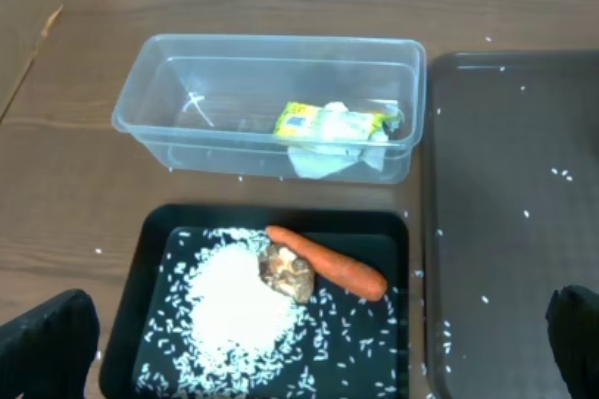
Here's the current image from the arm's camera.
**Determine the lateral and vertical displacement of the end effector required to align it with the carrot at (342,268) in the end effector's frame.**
Go 0.017 m right and 0.235 m down.

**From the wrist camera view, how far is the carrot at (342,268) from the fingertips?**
The gap is 0.370 m.

